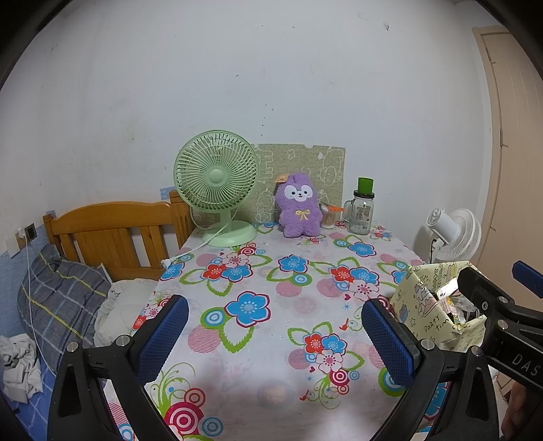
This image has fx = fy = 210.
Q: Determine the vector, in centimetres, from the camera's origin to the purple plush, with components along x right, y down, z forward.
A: 8.2, -6.2, 62.9
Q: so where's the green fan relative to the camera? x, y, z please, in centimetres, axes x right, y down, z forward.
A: -13.5, -15.5, 45.9
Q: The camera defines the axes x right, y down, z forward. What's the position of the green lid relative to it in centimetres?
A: 28.9, -17.1, 60.3
